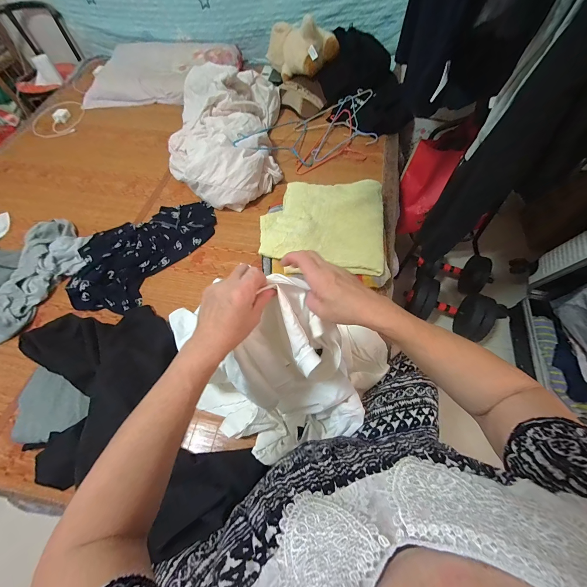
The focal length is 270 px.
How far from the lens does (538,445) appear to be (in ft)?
0.805

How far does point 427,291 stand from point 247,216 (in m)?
0.772

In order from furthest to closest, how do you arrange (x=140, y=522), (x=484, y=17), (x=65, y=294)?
(x=65, y=294)
(x=484, y=17)
(x=140, y=522)

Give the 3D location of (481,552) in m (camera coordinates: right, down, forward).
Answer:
(0.116, 0.160, 0.165)

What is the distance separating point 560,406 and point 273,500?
0.324 metres

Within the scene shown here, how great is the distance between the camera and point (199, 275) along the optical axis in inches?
32.67

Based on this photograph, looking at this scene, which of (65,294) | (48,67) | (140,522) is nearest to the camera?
(140,522)

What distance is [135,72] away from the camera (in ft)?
4.203

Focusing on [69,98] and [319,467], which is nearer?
[319,467]

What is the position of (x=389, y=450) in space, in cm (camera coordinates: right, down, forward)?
(10.1, 16.6, 28.1)

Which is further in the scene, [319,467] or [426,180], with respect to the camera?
[426,180]

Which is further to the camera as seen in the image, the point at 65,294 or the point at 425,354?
the point at 65,294

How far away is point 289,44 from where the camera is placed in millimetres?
1123

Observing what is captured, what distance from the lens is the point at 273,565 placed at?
0.644 ft

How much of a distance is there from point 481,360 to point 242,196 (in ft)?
2.706

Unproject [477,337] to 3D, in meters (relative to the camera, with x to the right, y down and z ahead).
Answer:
(0.727, 0.173, 1.053)

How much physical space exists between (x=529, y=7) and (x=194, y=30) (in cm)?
150.4

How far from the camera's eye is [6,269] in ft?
2.748

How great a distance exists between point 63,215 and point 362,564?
50.84 inches

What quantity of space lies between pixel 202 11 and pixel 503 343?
2023 millimetres

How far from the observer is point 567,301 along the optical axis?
0.959 m

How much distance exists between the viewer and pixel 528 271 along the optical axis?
1.076m

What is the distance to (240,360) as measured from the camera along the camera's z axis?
39.3 centimetres
